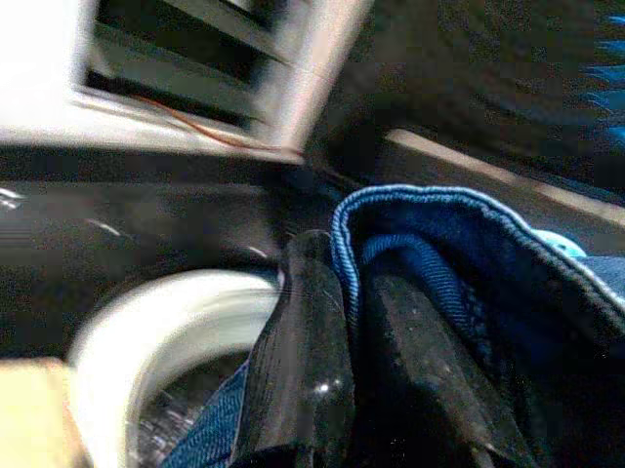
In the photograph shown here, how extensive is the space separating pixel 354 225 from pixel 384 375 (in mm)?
28

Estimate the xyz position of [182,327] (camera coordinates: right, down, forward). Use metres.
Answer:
(-0.126, 0.096, 0.389)

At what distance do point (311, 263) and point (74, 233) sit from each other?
0.338 m

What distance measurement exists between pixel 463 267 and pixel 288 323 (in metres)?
0.038

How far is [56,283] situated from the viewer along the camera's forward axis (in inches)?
12.04

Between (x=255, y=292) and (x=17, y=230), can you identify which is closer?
(x=17, y=230)

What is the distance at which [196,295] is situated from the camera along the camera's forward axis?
0.412 metres

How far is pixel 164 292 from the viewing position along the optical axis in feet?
1.273

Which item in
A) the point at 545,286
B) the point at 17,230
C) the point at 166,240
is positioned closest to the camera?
the point at 545,286

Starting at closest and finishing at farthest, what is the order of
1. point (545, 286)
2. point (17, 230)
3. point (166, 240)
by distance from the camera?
point (545, 286) → point (17, 230) → point (166, 240)

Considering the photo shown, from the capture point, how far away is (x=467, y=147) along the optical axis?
0.414m

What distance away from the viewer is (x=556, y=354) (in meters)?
0.067

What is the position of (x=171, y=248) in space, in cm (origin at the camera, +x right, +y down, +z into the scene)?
(-14.5, 1.9, 41.2)

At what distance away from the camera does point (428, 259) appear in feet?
0.252

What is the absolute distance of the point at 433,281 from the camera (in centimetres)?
7.5

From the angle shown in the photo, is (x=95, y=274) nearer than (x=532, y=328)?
No

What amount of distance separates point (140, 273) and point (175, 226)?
0.075 meters

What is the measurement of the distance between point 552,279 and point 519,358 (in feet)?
0.066

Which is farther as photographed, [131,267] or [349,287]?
[131,267]

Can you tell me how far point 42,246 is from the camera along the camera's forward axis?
12.40 inches

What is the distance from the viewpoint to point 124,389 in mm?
294

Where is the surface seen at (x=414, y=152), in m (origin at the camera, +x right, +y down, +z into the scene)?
(0.116, -0.086, 0.445)
